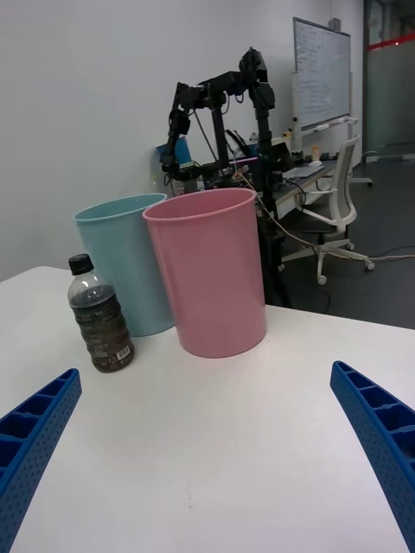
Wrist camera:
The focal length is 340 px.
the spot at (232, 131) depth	8.8 feet
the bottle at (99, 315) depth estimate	1.6 feet
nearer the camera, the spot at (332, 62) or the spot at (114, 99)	the spot at (114, 99)
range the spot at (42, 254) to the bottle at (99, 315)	4.4 feet
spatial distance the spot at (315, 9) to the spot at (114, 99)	11.3 feet
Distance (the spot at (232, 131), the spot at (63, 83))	4.6 feet
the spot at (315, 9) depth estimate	12.7 feet
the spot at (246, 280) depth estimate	1.6 feet
